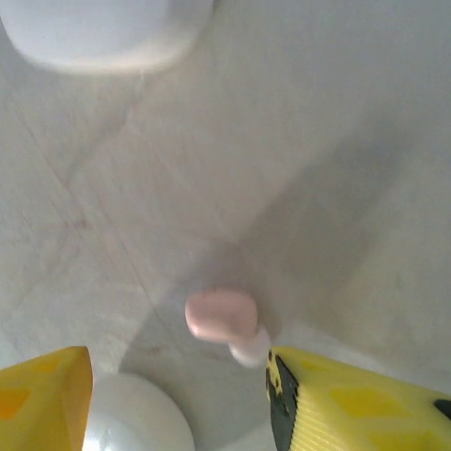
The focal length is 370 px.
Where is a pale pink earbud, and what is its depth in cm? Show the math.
Location: (219, 315)
Opposite edges: (219, 342), (247, 295)
Size in pixels = √((247 - 219)² + (342 - 295)²) = 55 px
True size ≈ 1.8 cm
Depth = focal length × true size / size in pixels = 370 × 1.8 / 55 = 12.1 cm
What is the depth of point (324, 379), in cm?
7.1
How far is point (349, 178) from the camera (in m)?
0.090
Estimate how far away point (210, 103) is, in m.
0.103
